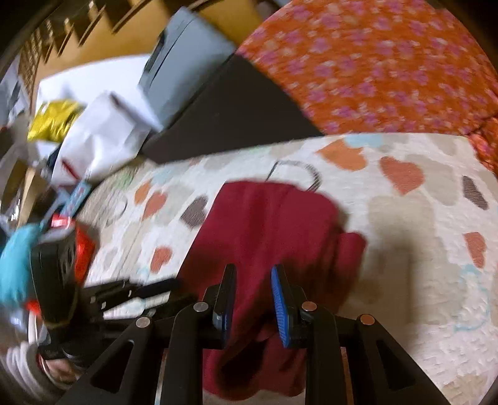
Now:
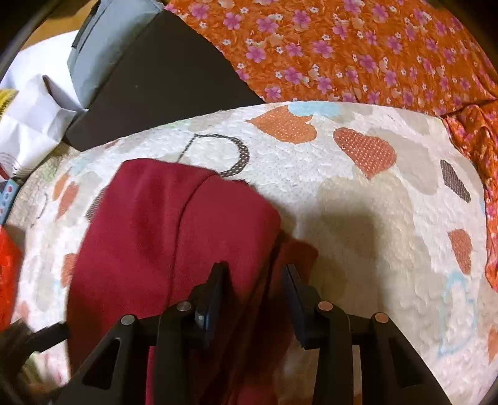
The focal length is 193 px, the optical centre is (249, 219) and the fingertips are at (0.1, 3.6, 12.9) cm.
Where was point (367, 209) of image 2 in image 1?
[400, 218]
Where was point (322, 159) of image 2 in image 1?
[370, 182]
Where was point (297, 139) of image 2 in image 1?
[353, 167]
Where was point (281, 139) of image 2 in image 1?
[342, 167]
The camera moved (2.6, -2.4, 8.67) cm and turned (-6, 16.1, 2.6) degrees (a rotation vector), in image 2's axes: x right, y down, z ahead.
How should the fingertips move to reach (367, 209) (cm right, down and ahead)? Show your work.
Match in image 1: (400, 218)
Lens distortion: too large to triangulate
Depth ≈ 15.3 cm
Right of the camera ≈ 10.7 cm
Down from the camera ≈ -1.0 cm
From the fingertips = (right, down, depth) - fingertips = (10.7, -1.0, 15.3) - (0.1, 3.6, 12.9) = (10.6, -4.6, 2.4) cm
Would closing now pinch that exact spot? no
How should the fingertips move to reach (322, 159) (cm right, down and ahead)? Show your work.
Match in image 1: (370, 182)
Lens distortion: too large to triangulate
Depth ≈ 18.9 cm
Right of the camera ≈ 7.8 cm
Down from the camera ≈ -6.4 cm
From the fingertips = (right, down, depth) - fingertips = (7.8, -6.4, 18.9) - (0.1, 3.6, 12.9) = (7.7, -10.0, 6.0) cm
Would closing now pinch that exact spot? no
